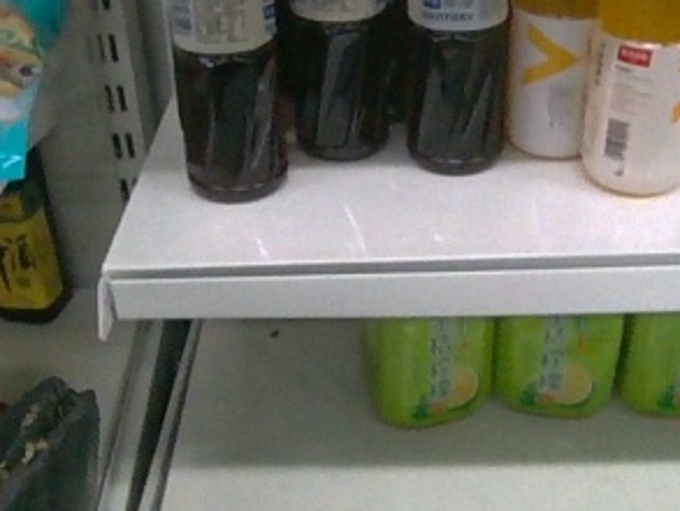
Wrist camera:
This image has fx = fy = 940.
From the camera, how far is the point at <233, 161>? 57.2 centimeters
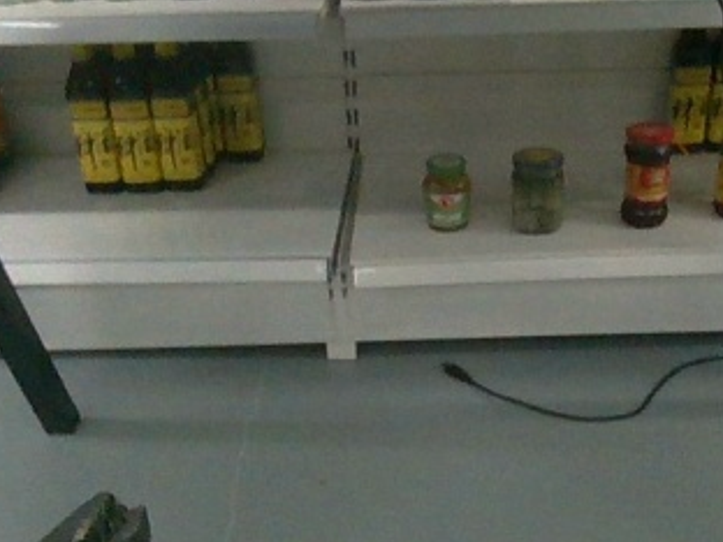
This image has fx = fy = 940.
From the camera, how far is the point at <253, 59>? 151.7 centimeters
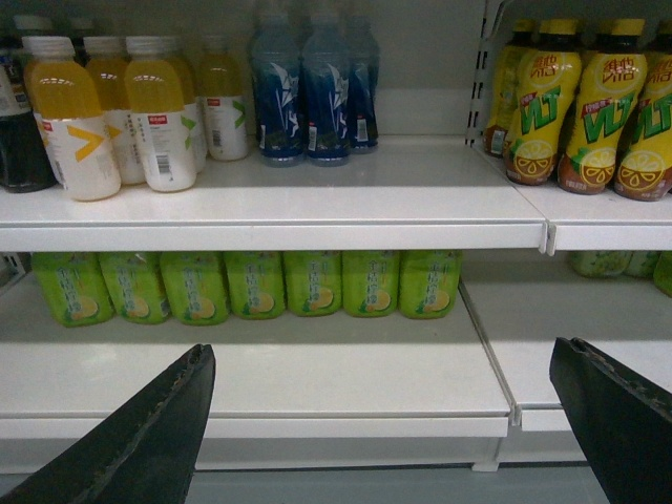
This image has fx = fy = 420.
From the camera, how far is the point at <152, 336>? 69.6 centimeters
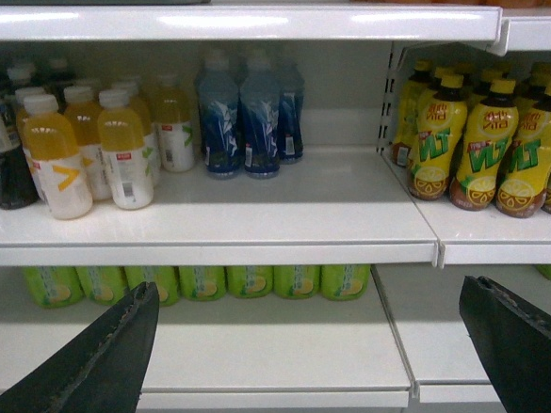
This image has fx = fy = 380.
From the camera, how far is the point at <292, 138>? 74.5 centimeters
